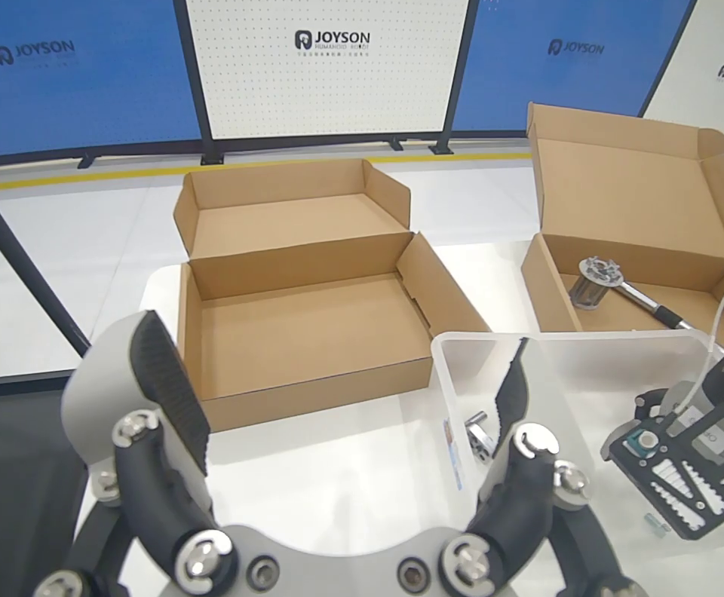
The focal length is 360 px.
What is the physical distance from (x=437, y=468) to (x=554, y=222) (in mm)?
414

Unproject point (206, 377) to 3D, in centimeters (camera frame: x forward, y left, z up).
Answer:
(40.4, 18.3, -9.3)

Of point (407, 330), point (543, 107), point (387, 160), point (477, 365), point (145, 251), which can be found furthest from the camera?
point (387, 160)

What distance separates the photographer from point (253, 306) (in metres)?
0.49

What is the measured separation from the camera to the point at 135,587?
250mm

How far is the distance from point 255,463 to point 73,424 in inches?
11.70

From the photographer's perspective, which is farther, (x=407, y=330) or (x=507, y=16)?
(x=507, y=16)

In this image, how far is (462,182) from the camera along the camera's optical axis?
7.142 feet

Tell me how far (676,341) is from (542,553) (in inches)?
10.60

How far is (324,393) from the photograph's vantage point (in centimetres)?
36.6

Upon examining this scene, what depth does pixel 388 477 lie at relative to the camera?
34.4cm

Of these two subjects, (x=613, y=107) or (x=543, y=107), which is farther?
(x=613, y=107)

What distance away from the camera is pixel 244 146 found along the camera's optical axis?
202.3cm

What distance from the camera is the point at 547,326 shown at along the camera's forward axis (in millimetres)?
488

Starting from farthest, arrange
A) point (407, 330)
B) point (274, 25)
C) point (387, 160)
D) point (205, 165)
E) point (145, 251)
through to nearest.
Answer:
point (387, 160), point (205, 165), point (274, 25), point (145, 251), point (407, 330)

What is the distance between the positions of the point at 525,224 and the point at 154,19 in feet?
6.49

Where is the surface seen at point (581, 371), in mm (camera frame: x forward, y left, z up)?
(428, -249, -83)

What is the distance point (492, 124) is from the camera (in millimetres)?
2317

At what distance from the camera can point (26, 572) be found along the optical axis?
14.08 inches

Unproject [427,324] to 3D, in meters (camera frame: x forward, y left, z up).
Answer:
(0.502, -0.089, -0.036)

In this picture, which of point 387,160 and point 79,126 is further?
point 387,160

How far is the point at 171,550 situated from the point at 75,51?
226.3 centimetres

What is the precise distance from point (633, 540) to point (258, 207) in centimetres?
64.4
